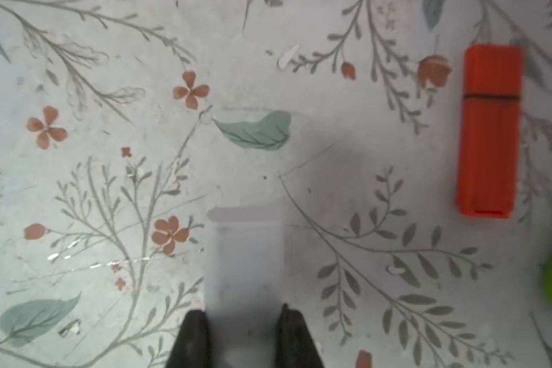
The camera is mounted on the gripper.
the orange drive at (489, 132) real width = 1.9 cm
depth to the orange drive at (489, 132) = 12.0 cm
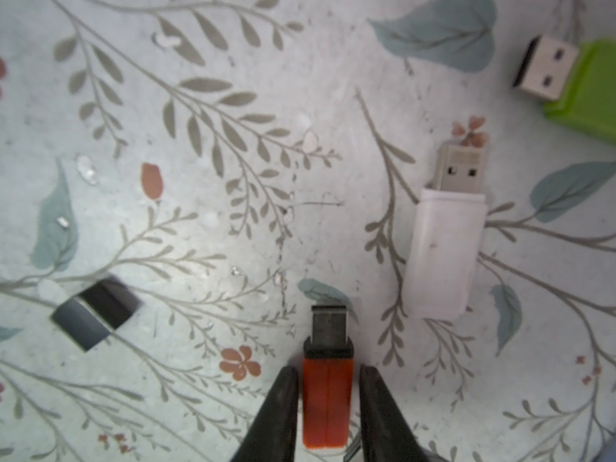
the red-bodied USB drive at (328, 407) real width = 1.7 cm
depth to the uncapped white plastic USB drive at (443, 255) = 7.9 cm
